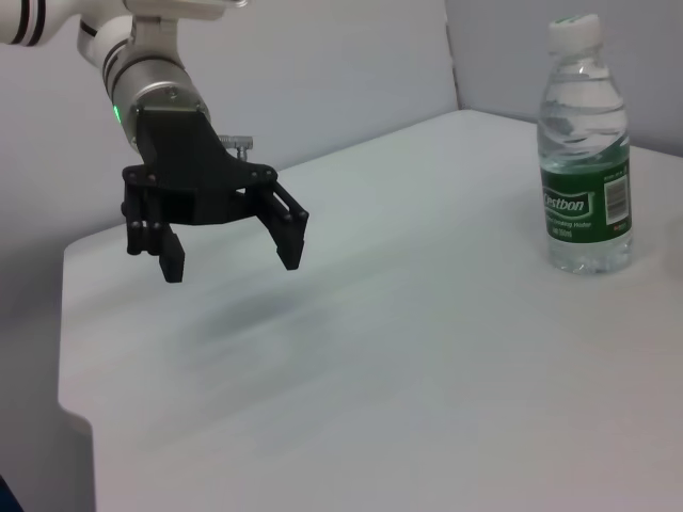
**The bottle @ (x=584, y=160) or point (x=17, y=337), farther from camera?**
point (x=17, y=337)

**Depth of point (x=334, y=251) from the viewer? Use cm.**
61.9

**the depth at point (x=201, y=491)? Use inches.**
14.5

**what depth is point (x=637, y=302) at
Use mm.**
431

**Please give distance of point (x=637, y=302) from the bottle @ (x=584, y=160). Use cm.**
10.0

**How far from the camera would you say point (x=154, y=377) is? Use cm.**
48.9

